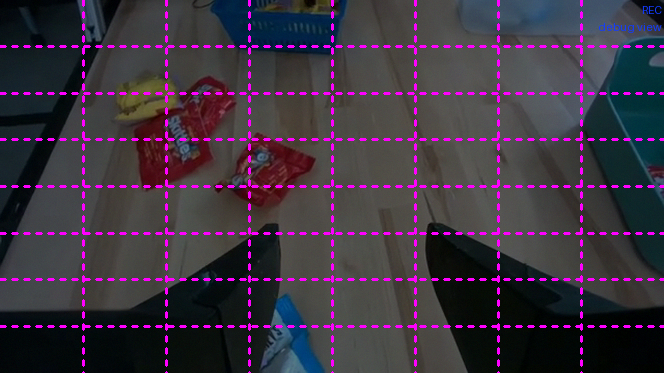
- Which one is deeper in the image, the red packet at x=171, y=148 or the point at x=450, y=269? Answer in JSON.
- {"estimate": "red packet at x=171, y=148"}
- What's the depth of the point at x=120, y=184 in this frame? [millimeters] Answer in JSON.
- {"estimate_mm": 319}
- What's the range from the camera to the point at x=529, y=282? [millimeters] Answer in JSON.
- {"estimate_mm": 69}
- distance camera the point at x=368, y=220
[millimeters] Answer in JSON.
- {"estimate_mm": 289}
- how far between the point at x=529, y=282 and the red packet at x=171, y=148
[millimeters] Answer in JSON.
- {"estimate_mm": 332}
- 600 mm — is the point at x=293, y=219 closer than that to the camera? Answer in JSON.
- {"estimate": true}
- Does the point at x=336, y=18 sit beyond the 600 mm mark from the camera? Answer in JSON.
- {"estimate": false}
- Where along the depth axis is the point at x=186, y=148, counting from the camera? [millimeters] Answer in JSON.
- {"estimate_mm": 328}
